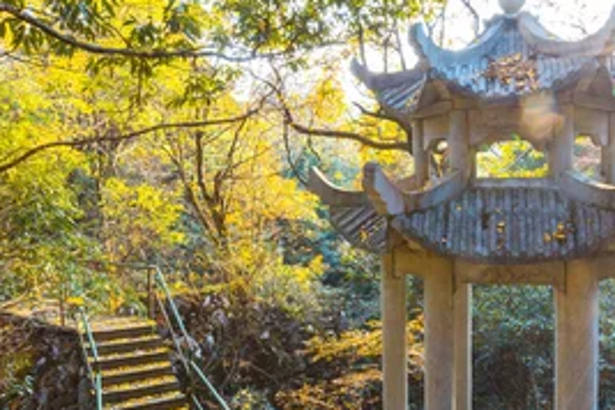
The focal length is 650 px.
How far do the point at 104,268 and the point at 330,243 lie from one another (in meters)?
9.57

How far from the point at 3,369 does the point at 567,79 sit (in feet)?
24.2

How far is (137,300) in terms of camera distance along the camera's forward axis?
12.9 meters

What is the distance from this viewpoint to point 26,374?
11.2 metres

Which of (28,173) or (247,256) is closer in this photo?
(28,173)

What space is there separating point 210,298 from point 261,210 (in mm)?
2151

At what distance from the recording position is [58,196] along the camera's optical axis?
721 cm

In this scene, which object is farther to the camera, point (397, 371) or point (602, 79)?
point (397, 371)

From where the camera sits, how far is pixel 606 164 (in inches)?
273

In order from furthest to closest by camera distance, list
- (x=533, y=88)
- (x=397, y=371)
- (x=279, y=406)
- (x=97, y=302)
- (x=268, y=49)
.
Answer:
(x=279, y=406), (x=97, y=302), (x=397, y=371), (x=533, y=88), (x=268, y=49)

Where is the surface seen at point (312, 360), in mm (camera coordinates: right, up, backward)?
(84, -3192, -13171)

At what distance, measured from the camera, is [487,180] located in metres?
6.43

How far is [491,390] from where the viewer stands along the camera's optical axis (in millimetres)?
13501

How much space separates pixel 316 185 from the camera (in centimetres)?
686

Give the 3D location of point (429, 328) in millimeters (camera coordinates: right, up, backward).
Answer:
(1185, -1211, -6331)

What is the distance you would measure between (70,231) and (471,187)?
14.1 feet

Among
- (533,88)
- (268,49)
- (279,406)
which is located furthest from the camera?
(279,406)

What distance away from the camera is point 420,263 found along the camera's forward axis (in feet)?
21.2

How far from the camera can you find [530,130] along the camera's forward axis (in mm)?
6573

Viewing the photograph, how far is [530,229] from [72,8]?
4.18m

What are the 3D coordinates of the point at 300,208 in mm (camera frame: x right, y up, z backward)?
(-157, -96, -13724)

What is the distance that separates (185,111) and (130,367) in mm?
5679

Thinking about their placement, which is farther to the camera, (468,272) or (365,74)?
(365,74)
